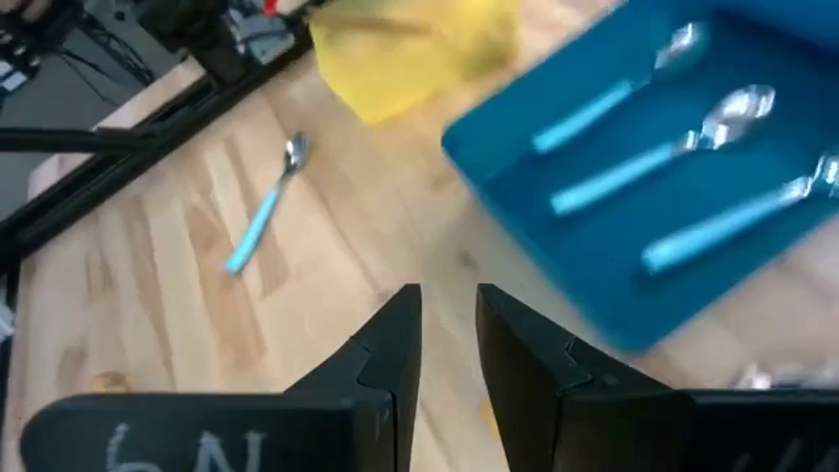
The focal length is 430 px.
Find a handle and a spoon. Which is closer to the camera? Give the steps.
Handle: at (552, 137), depth: about 32.6 cm
Spoon: at (743, 106), depth: about 27.6 cm
Depths: 27.6 < 32.6
Answer: spoon
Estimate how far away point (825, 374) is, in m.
0.21
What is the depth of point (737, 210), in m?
0.26
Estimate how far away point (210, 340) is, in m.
0.37
